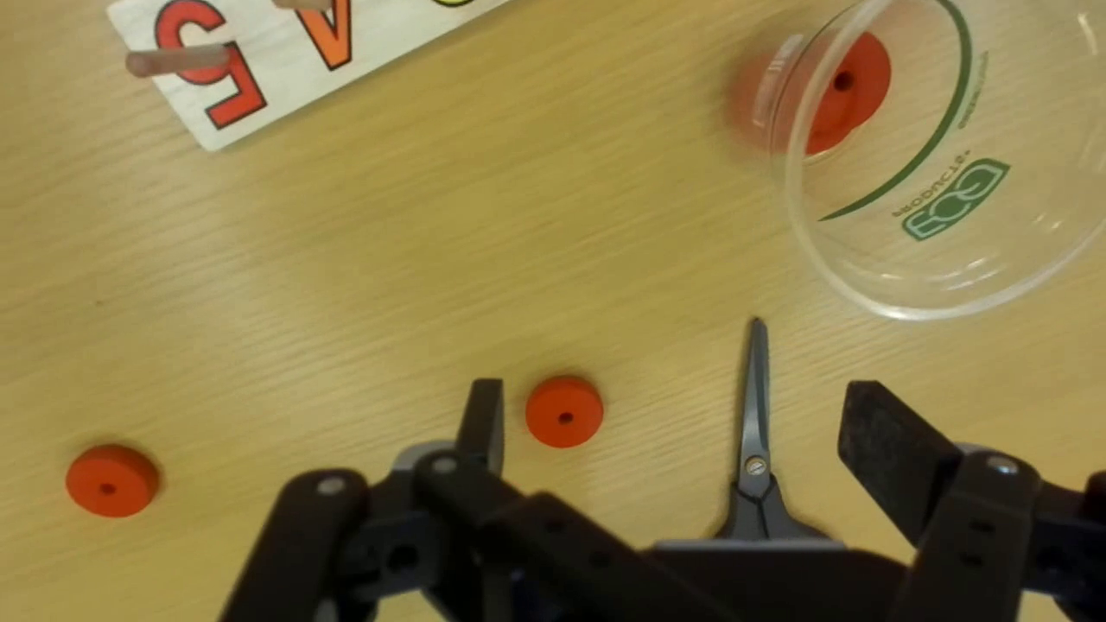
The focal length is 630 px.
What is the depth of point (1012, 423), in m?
0.340
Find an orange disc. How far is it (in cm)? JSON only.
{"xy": [566, 403], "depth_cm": 30.0}
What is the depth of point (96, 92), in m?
0.231
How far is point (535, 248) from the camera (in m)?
0.273
